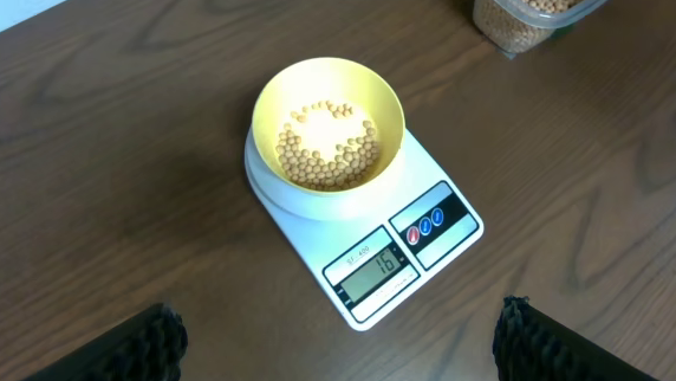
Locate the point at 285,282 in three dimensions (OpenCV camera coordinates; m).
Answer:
(-0.046, 0.080, 0.337)

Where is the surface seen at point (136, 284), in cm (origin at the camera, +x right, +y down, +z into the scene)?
(-17.4, 8.1, 33.0)

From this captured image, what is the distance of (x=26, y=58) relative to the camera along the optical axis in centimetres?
40.4

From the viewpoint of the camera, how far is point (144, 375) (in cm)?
8.2

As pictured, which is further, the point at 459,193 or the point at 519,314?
the point at 459,193

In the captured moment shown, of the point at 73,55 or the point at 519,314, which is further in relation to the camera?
the point at 73,55

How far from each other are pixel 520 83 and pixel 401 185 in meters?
0.198

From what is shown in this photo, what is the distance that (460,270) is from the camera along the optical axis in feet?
1.139

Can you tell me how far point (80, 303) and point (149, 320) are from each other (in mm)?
304

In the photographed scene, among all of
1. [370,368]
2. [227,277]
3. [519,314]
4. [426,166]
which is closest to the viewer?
[519,314]

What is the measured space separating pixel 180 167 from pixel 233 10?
0.200 meters

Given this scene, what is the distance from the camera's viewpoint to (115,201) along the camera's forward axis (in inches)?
13.98

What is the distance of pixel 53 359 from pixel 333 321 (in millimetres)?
228

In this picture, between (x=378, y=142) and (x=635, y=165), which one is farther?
(x=635, y=165)

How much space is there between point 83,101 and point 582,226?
51.2cm

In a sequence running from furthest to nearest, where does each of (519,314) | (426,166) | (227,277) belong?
1. (426,166)
2. (227,277)
3. (519,314)

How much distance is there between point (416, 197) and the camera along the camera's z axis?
0.350m

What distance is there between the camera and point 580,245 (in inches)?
14.20

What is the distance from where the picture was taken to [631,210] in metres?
0.375

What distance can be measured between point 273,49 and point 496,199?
284 mm

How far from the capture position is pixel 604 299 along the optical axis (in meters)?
0.344

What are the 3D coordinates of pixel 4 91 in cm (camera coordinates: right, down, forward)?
(-33.9, -10.0, 38.9)

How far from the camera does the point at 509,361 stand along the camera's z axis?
94mm
